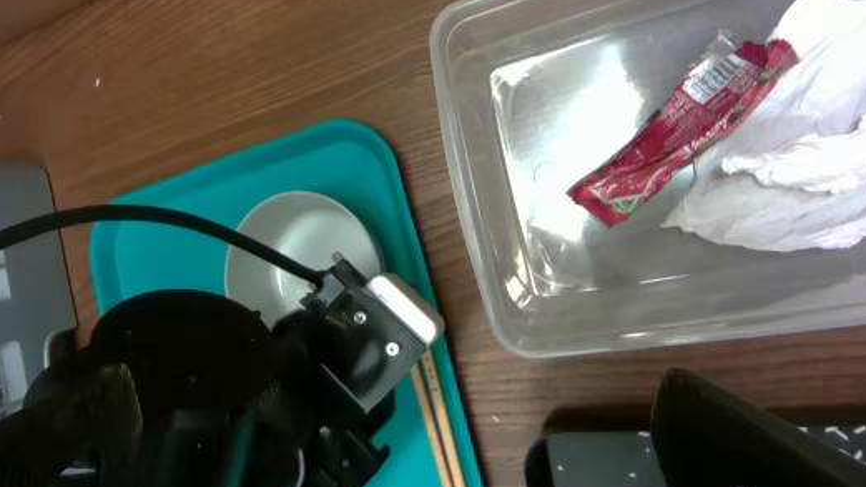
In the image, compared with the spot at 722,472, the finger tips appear higher.
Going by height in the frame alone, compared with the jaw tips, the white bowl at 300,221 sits higher.
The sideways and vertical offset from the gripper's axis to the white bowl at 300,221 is 72 millimetres left and 117 millimetres down.
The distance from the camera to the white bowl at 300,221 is 411 millimetres.
